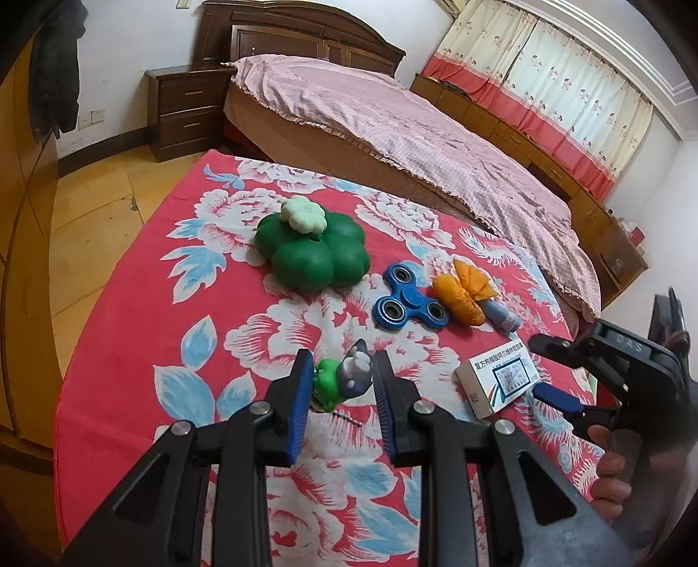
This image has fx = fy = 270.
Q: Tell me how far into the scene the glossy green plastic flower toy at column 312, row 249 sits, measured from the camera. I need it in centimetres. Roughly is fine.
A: 19 cm
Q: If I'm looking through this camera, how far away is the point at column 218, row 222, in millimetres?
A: 218 mm
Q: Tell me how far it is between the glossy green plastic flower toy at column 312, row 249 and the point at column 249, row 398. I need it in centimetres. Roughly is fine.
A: 11 cm
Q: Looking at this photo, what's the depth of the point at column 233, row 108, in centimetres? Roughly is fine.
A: 106 cm
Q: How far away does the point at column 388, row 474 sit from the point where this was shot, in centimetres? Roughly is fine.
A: 13 cm
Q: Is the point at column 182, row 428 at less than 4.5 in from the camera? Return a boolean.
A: true
